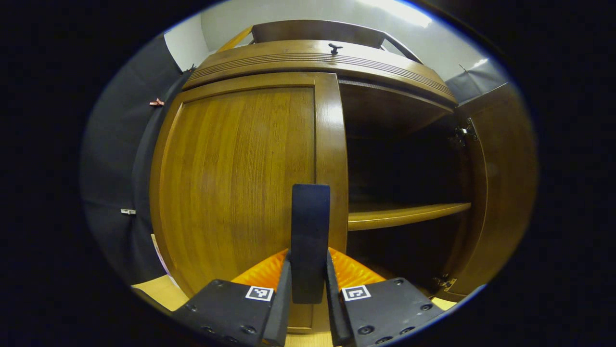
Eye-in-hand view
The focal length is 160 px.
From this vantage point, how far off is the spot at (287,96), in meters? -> Roughly 0.159 meters.
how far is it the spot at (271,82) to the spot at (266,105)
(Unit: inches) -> Somewhere around 1.7 inches.
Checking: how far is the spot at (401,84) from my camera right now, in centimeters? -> 17.5 centimeters from the camera.
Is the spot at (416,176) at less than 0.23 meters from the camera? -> No
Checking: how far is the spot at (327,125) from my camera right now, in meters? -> The depth is 0.153 meters.
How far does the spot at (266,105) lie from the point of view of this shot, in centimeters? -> Around 15.8 centimeters.
